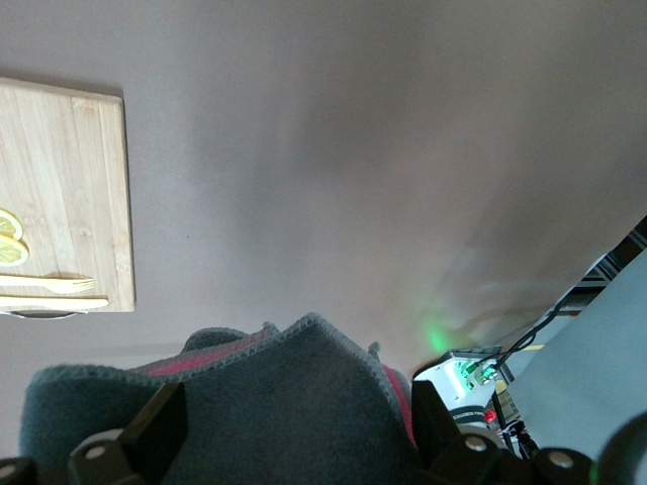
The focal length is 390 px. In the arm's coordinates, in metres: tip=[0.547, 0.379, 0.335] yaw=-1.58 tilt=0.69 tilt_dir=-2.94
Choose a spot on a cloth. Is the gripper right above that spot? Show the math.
Cloth: pixel (290, 406)
Spot straight below the gripper: (300, 386)
Offset right in the image ≈ -0.005 m
Offset up in the image ≈ -0.002 m
Image right, in the arm's axes = (cos(yaw), sin(yaw)) = (cos(-1.58), sin(-1.58)) = (-0.009, -1.000)
Image up, in the arm's axes = (-sin(yaw), cos(yaw)) = (1.000, -0.009)
Move = offset right × image right + offset up × image up = -0.005 × (-0.009, -1.000) + (-0.002) × (1.000, -0.009) = (-0.002, 0.005) m
Goal = tip + move = (0.547, 0.379) + (-0.002, 0.005) = (0.545, 0.384) m
Length of the move = √((-0.002)² + 0.005²) = 0.005 m
Lined up (within 0.02 m)? 0.005 < 0.02, so yes
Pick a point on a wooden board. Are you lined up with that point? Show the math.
Wooden board: pixel (64, 177)
Spot straight below the gripper: (300, 386)
Offset right in the image ≈ -0.215 m
Offset up in the image ≈ -0.085 m (as if seen from straight overhead; perspective puts the point's pixel above the landing spot)
Image right, in the arm's axes = (cos(yaw), sin(yaw)) = (cos(-1.58), sin(-1.58)) = (-0.009, -1.000)
Image up, in the arm's axes = (-sin(yaw), cos(yaw)) = (1.000, -0.009)
Move = offset right × image right + offset up × image up = -0.215 × (-0.009, -1.000) + (-0.085) × (1.000, -0.009) = (-0.083, 0.216) m
Goal = tip + move = (0.547, 0.379) + (-0.083, 0.216) = (0.464, 0.595) m
Length of the move = √((-0.083)² + 0.216²) = 0.231 m
Lined up (within 0.02 m)? 0.231 ≥ 0.02, so no
